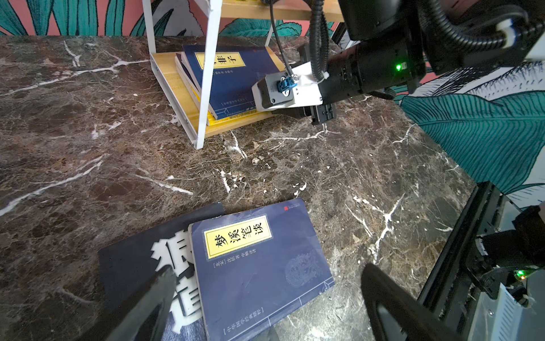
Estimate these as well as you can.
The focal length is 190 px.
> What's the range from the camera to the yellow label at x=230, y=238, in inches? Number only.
9.9
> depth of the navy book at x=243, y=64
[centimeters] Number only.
36.8
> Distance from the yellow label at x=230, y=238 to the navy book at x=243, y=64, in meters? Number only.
0.294
